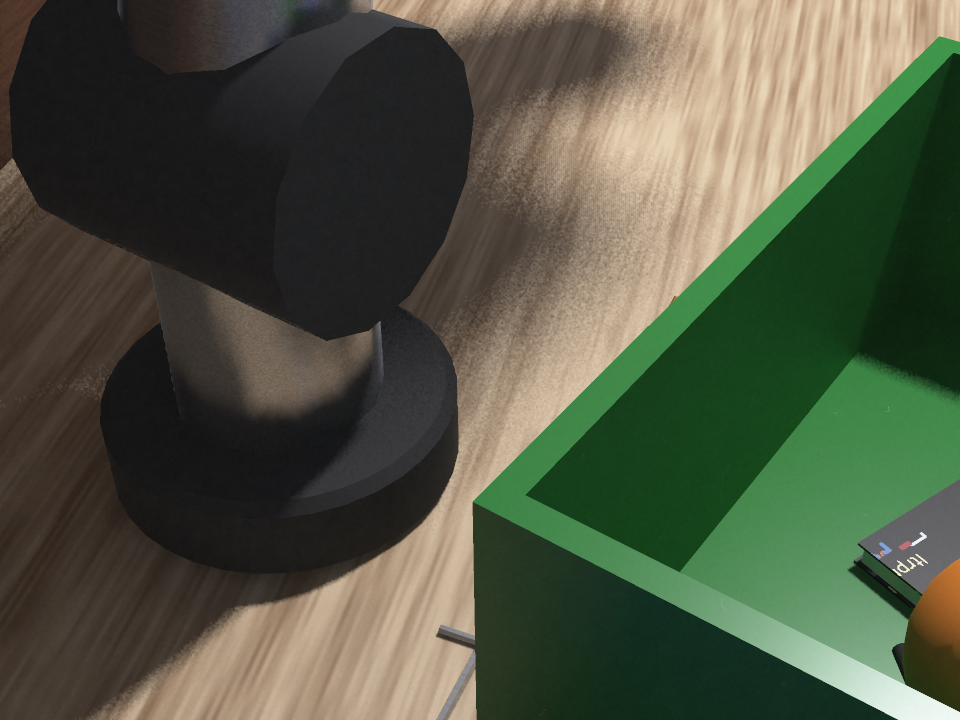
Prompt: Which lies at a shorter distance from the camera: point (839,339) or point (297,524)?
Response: point (297,524)

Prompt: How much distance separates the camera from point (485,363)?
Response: 59 cm

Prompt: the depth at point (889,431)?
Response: 55 cm

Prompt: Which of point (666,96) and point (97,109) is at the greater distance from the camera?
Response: point (666,96)

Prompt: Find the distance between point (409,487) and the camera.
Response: 50 cm

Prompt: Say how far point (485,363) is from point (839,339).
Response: 14 cm

